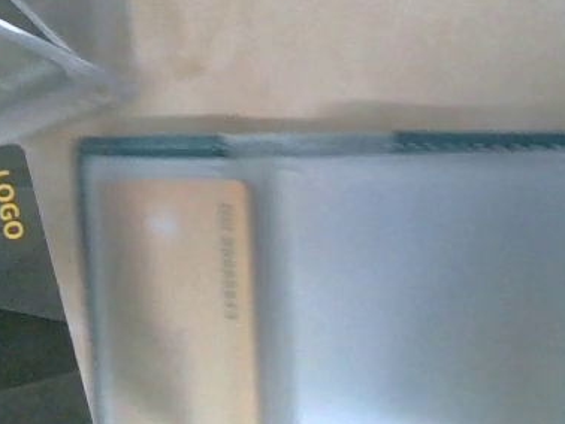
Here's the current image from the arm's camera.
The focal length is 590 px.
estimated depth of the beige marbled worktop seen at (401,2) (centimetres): 10.4
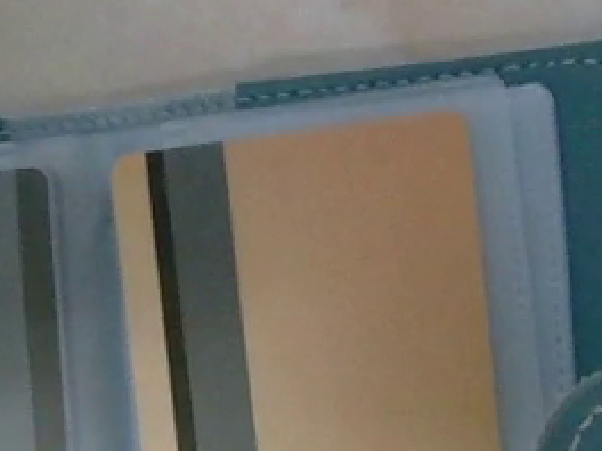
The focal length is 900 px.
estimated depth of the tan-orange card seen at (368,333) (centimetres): 12.7
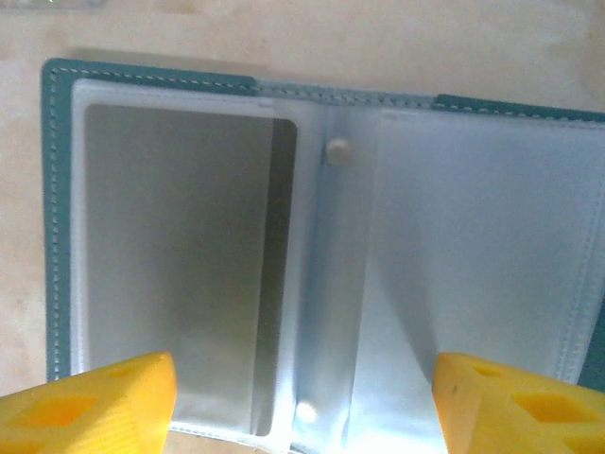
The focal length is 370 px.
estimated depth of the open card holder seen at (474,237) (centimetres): 8.5
